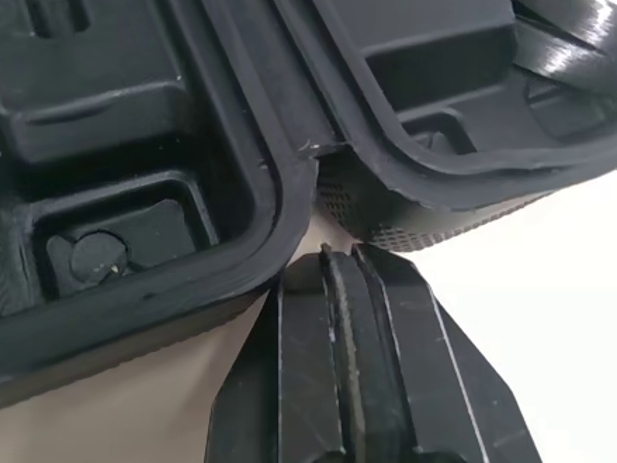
Query: How far does the camera sit from the spot at pixel (x=481, y=7)? Roughly is fine.
Result: 111 mm
Query: Pick the farther one: the spot at pixel (x=381, y=355) or the spot at pixel (x=115, y=72).
Result: The spot at pixel (x=115, y=72)
Query: Which one's nearer, the spot at pixel (x=485, y=414) or the spot at pixel (x=496, y=261)?
Result: The spot at pixel (x=485, y=414)
